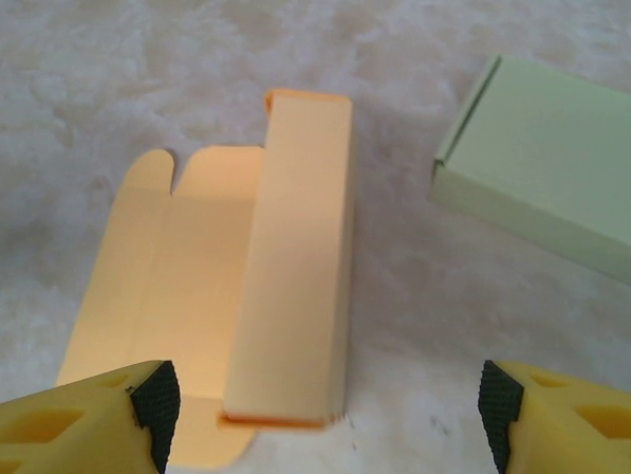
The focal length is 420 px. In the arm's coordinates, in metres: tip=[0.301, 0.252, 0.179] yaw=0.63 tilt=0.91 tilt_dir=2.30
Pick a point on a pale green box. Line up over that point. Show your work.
Pale green box: pixel (552, 156)
Spot straight below the gripper: (362, 409)
Offset right in the picture ≈ 0.125 m
Offset up in the picture ≈ 0.140 m
Picture right, in the arm's axes = (cos(yaw), sin(yaw)) = (cos(0.63), sin(0.63)) = (0.808, 0.589)
Picture up, in the arm's axes = (-sin(yaw), cos(yaw)) = (-0.589, 0.808)
Move = offset right · picture right + offset up · picture up = 0.125 · (0.808, 0.589) + 0.140 · (-0.589, 0.808) = (0.019, 0.187) m
New position = tip + move = (0.301, 0.252) + (0.019, 0.187) = (0.320, 0.439) m
Distance to move = √(0.019² + 0.187²) = 0.188 m
Lined up already (within 0.02 m)? 0.188 ≥ 0.02, so no
